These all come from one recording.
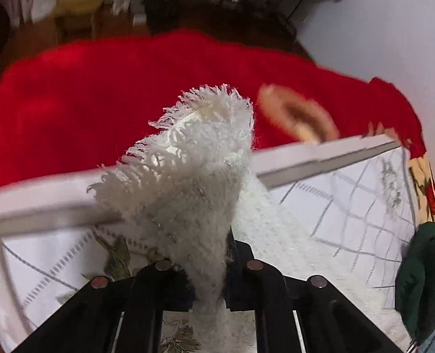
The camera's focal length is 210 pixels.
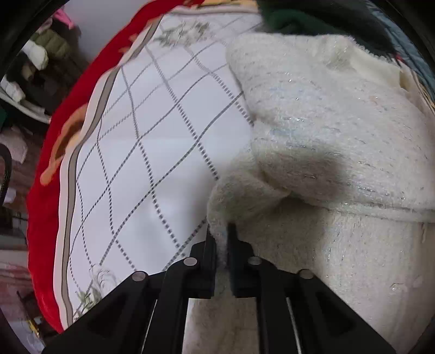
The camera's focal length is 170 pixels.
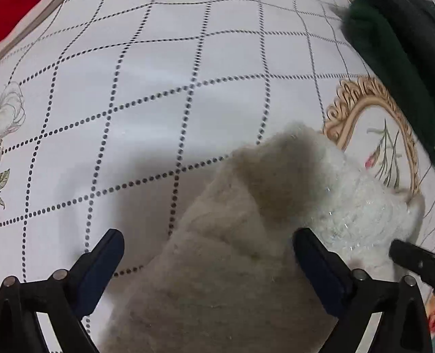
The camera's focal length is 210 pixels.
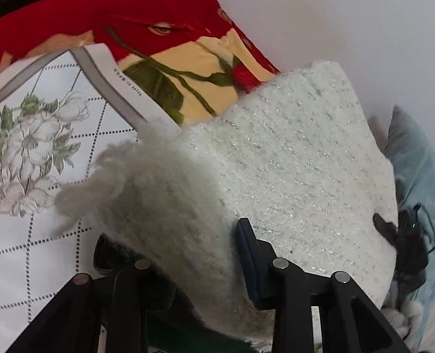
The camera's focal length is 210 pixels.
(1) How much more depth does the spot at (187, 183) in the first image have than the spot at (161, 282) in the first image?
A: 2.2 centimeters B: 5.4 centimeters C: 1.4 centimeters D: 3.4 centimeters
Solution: D
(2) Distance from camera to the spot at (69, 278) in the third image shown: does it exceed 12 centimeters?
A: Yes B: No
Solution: B
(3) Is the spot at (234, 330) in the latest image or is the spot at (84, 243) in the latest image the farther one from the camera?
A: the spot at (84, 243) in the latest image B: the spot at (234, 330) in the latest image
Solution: A
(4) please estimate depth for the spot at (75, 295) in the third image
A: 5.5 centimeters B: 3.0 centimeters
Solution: A
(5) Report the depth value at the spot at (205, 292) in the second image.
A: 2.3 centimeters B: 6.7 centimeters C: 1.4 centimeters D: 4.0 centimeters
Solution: B
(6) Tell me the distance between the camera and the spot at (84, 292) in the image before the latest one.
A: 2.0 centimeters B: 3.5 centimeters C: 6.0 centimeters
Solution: C
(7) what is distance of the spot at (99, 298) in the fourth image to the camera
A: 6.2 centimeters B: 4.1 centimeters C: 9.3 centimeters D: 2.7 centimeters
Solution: A
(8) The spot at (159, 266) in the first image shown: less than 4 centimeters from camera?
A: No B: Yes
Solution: A
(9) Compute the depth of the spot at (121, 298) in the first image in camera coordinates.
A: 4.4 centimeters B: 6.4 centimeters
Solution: B
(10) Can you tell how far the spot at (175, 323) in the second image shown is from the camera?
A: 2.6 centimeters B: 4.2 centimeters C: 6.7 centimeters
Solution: B
